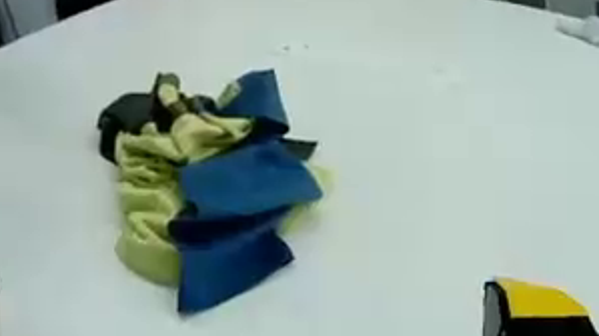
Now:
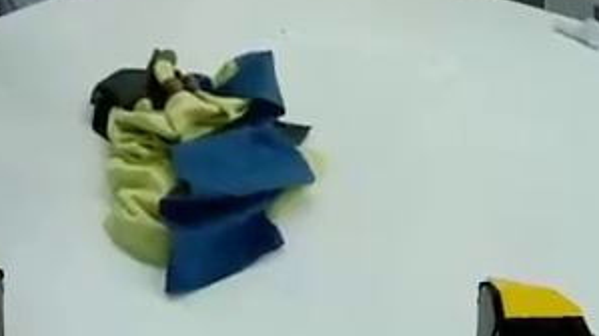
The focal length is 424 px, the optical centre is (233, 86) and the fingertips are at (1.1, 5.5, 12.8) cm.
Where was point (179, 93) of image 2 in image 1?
[183, 115]
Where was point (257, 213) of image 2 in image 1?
[266, 230]
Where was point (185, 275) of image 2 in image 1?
[196, 294]
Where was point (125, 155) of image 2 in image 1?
[133, 178]
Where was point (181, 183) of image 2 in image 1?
[188, 204]
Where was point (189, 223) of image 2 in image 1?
[198, 243]
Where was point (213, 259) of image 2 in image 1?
[223, 277]
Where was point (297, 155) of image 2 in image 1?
[304, 171]
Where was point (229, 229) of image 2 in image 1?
[239, 247]
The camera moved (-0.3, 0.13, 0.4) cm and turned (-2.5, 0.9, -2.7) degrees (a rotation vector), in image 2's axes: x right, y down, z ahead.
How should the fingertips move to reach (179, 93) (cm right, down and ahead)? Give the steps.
In image 1: (183, 115)
Lens distortion: small
Corrected for the turn = (183, 115) rotated by (2.5, -0.9, 2.7) degrees = (175, 94)
Disparity in x = 175 - 179 = -4 px, too small to triangulate
Depth by eye ≈ 30.6 cm
Right of the camera = (x - centre x) × depth / focal length = (179 - 233) × 30.6 / 424 = -3.9 cm
Down from the camera = (y - centre y) × depth / focal length = (93 - 86) × 30.6 / 424 = 0.5 cm
Offset = (right, down, depth) - fingertips = (-3.9, 0.5, 30.6) - (1.1, 5.5, 12.8) = (-5.0, -5.0, 17.8) cm
Between the fingers? no
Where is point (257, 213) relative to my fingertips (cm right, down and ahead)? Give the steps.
In image 1: (266, 230)
Lens distortion: small
Corrected for the turn = (266, 230) rotated by (2.5, -0.9, 2.7) degrees = (253, 211)
Disparity in x = 253 - 257 = -4 px, too small to triangulate
Depth by eye ≈ 26.8 cm
Right of the camera ≈ 1.5 cm
Down from the camera ≈ 8.3 cm
Offset = (right, down, depth) - fingertips = (1.5, 8.3, 26.8) - (1.1, 5.5, 12.8) = (0.4, 2.8, 14.0) cm
Between the fingers? no
